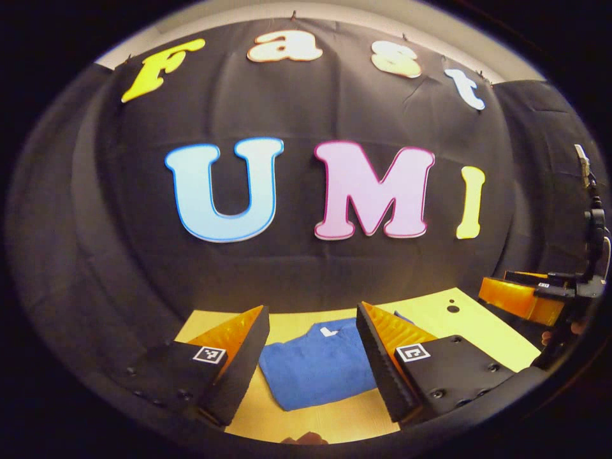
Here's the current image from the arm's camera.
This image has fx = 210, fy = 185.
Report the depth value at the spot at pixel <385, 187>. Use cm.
Roughly 53 centimeters.
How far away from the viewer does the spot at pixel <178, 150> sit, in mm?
Roughly 446 millimeters.
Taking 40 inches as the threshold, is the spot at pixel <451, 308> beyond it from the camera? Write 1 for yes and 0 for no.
0
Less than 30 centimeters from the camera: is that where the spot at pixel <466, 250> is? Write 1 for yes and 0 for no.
0
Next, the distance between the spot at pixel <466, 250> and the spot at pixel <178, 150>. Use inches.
Roughly 41 inches.
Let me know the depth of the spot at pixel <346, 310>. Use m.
Roughly 0.65 meters.
